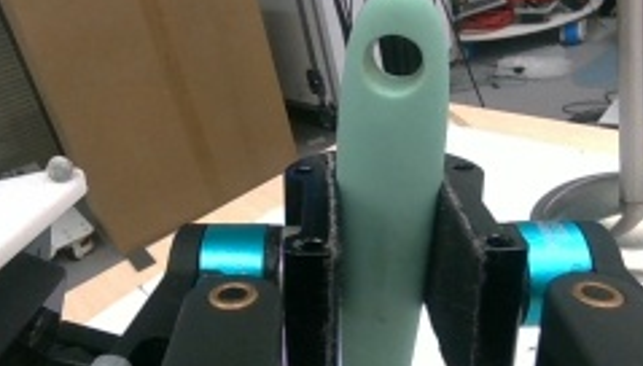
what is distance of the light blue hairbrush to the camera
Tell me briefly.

I'd need a view that shows the light blue hairbrush, and this one doesn't.

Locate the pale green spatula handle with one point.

(x=391, y=192)

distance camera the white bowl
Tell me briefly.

No white bowl in view, so I can't say.

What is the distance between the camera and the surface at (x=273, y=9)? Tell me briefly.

It's 232 cm away.

